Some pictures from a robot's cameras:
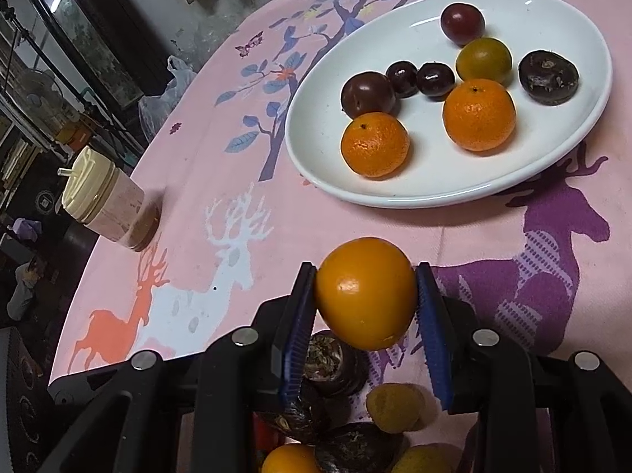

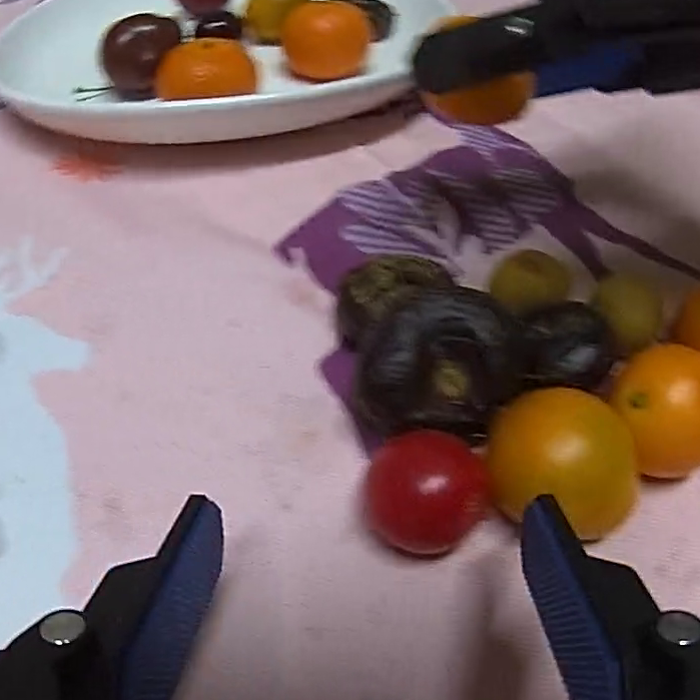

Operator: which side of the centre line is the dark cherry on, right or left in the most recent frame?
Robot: left
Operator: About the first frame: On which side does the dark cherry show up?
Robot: right
